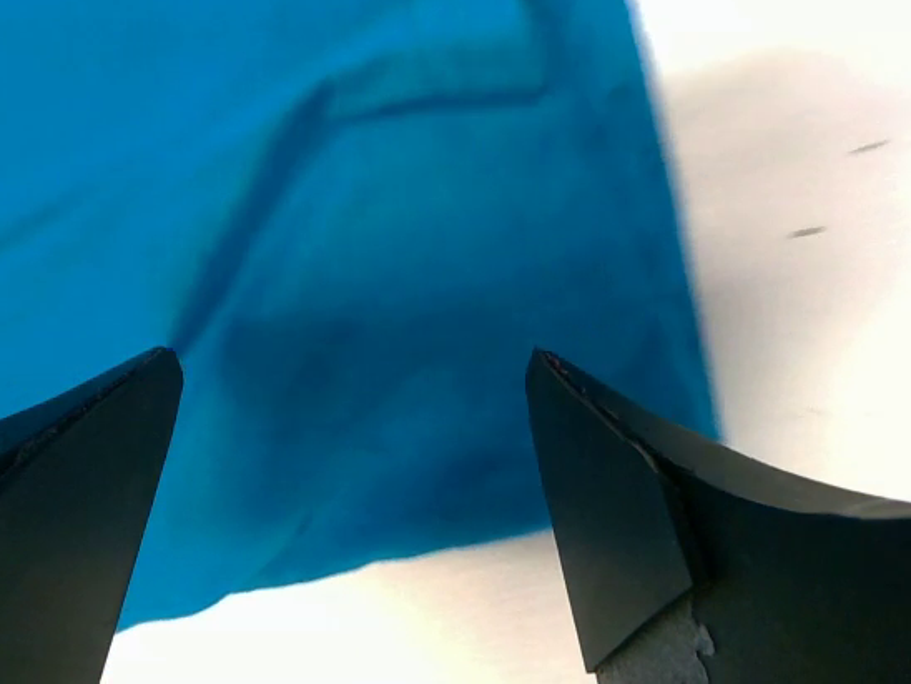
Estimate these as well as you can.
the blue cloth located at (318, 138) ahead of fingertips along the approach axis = 4.3 centimetres
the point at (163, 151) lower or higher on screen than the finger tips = higher
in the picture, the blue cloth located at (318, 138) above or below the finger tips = above
